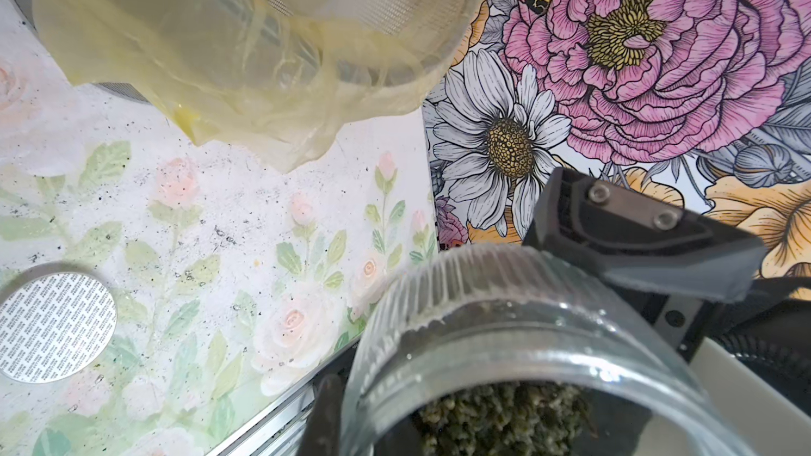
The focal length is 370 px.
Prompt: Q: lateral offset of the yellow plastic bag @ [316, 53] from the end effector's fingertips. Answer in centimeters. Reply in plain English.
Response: In the left-right direction, the yellow plastic bag @ [316, 53] is displaced from the claw by 1.7 cm left.

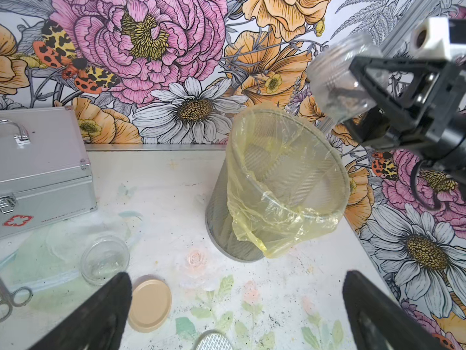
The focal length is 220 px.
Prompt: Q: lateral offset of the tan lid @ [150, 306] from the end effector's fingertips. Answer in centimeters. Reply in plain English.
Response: In the left-right direction, the tan lid @ [150, 306] is displaced from the claw by 17.3 cm left.

